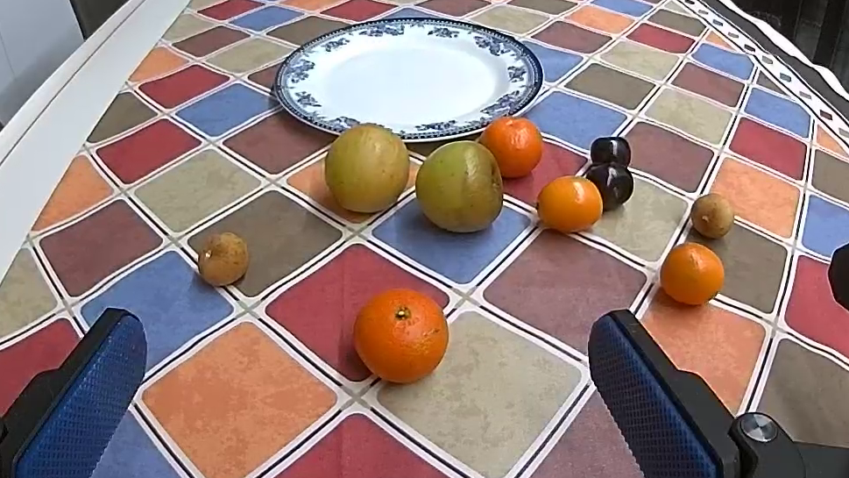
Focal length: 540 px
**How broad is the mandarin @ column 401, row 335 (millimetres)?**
It measures about 40mm.

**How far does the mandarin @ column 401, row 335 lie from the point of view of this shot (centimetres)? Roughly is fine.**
Looks like 21cm.

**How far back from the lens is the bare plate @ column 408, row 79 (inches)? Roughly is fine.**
17in, roughly.

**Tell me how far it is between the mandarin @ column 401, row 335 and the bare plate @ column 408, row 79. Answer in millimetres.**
Just about 274mm.

